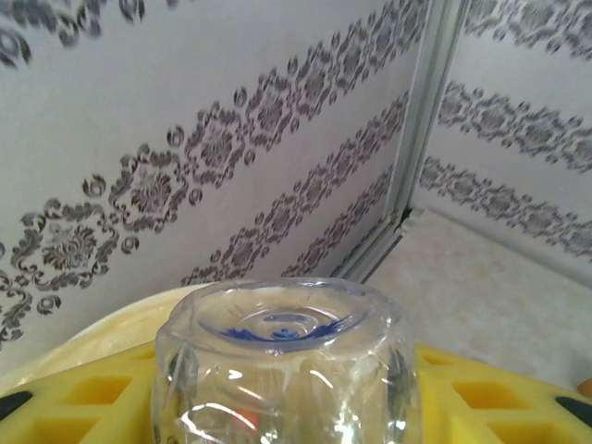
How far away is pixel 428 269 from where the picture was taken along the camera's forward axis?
0.587m

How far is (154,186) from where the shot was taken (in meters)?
0.243

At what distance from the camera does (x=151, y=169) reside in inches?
9.25

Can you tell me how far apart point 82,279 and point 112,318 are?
0.034 metres

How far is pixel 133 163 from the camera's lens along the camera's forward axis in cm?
22.3

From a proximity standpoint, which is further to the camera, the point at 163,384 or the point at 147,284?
the point at 147,284

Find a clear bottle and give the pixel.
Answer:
[282, 343]

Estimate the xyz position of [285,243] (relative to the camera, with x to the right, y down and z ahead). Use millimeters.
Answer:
(-5, 22, 439)

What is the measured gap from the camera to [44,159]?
0.181m

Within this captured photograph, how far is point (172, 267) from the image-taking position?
299 millimetres

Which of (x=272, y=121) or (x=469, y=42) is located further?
(x=469, y=42)

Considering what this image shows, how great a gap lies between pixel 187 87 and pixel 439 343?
1.526 ft

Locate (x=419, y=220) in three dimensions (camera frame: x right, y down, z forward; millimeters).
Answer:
(234, -8, 655)

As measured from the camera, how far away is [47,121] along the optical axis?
174 millimetres

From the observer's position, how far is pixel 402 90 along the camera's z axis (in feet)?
1.614

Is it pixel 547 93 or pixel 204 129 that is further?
pixel 547 93

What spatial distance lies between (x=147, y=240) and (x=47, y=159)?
0.093 m

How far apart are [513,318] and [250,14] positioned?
20.86 inches
